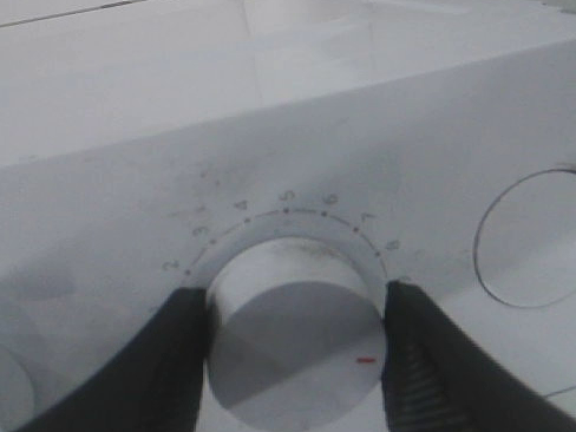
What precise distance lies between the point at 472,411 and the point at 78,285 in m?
0.083

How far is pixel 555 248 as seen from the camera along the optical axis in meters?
0.141

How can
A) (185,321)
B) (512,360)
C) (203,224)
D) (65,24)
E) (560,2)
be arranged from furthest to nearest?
(65,24), (560,2), (512,360), (203,224), (185,321)

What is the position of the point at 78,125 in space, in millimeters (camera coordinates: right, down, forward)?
(-45, -20, 127)

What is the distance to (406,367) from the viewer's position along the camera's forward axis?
0.103 meters

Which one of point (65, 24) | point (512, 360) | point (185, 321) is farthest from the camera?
point (65, 24)

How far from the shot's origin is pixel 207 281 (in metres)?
0.129

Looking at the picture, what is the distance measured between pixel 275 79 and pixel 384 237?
0.045m

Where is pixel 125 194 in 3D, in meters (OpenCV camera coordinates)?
(-0.033, -0.004, 0.119)

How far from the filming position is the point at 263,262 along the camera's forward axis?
119mm

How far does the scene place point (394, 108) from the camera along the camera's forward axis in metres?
0.122

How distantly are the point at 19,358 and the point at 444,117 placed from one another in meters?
0.103

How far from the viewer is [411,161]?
0.416 feet

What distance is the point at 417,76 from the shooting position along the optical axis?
121 mm

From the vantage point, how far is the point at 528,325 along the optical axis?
0.149 metres

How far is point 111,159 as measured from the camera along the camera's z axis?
11.5 centimetres

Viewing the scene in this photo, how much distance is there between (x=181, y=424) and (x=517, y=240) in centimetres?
8.6

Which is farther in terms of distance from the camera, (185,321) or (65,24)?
(65,24)

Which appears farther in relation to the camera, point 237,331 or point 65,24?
point 65,24

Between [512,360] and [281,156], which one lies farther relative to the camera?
[512,360]

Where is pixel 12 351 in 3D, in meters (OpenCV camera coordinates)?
(-0.057, 0.028, 0.127)
